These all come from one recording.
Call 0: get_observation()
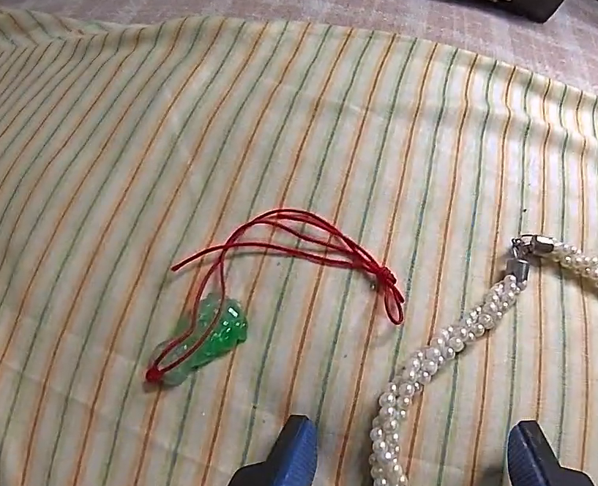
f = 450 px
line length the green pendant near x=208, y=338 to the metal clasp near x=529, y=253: 11.0 cm.
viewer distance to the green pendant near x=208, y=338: 12.5 cm.
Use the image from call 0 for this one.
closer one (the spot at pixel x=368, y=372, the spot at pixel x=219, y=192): The spot at pixel x=368, y=372.
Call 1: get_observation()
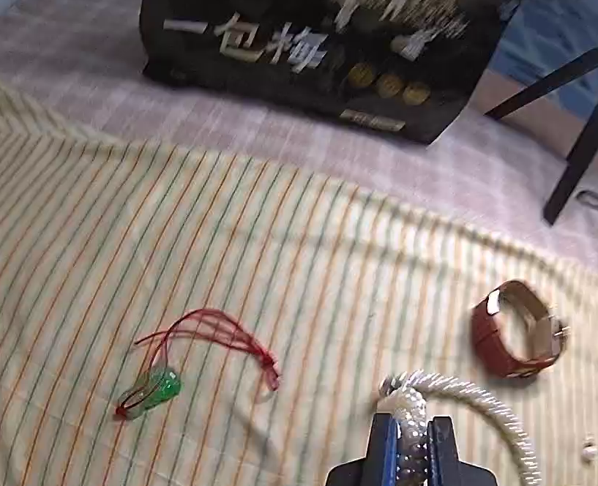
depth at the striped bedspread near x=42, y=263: 20.7 cm.
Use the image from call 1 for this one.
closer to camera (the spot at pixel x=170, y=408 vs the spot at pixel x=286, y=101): The spot at pixel x=170, y=408.
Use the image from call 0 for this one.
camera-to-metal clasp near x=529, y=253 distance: 14.3 cm.
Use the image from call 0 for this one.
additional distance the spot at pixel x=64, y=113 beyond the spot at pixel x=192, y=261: 2.9 cm.
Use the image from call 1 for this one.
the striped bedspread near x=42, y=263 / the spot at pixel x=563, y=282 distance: 33.1 cm.
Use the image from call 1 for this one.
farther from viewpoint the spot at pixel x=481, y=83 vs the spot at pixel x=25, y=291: The spot at pixel x=481, y=83.
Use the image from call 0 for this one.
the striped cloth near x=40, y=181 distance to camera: 15.0 cm.
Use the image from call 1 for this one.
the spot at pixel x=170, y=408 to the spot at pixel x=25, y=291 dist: 9.6 cm.
